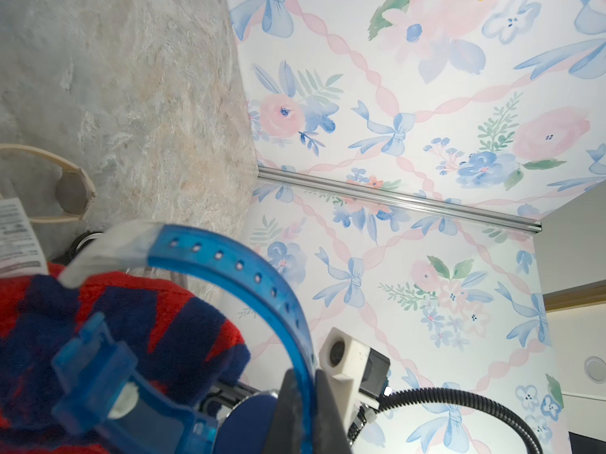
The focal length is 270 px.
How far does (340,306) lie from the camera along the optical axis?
78.0cm

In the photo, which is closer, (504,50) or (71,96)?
(71,96)

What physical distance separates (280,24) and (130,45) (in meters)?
0.327

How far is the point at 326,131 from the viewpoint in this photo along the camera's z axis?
0.718 metres

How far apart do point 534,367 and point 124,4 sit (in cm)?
106.1

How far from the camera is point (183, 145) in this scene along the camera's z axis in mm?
400

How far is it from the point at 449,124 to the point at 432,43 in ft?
0.651

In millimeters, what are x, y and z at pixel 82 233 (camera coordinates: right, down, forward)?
(-206, 5, 257)

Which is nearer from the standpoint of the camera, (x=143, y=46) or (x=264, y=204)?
(x=143, y=46)

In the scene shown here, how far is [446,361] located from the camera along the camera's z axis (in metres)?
0.729

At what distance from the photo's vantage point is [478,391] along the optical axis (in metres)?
0.697

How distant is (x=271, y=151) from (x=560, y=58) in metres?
0.653

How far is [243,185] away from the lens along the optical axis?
721 mm

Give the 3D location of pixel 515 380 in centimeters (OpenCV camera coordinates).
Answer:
(55.9, 37.7, 70.5)

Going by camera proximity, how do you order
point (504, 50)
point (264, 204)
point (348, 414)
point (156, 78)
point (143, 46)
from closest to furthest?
point (348, 414) → point (143, 46) → point (156, 78) → point (504, 50) → point (264, 204)

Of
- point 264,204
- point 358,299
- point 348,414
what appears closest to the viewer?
point 348,414

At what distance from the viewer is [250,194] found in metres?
0.809

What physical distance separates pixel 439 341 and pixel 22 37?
2.953ft

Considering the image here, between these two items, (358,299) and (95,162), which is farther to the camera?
(358,299)

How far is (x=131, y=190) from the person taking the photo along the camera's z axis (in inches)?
12.21

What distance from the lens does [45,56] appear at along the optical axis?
19.7 centimetres

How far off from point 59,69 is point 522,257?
1.110m

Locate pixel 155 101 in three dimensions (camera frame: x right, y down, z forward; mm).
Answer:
(-173, -139, 321)
